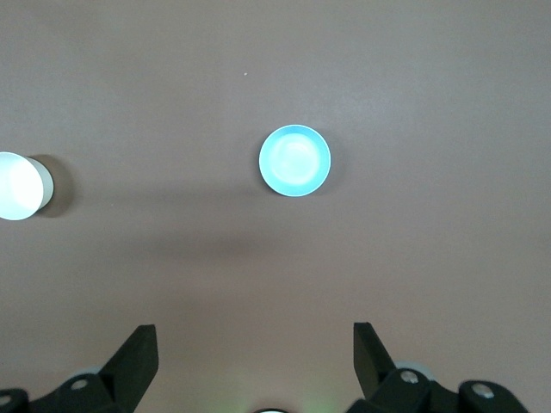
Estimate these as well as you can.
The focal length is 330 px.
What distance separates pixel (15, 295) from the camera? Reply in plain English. Approximately 26.3 inches.
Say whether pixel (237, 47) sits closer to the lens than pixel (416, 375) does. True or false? False.
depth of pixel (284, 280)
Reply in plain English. The depth is 25.3 inches.
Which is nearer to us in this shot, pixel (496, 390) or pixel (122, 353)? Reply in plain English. Closer: pixel (496, 390)
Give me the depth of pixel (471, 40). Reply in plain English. That's 21.6 inches.
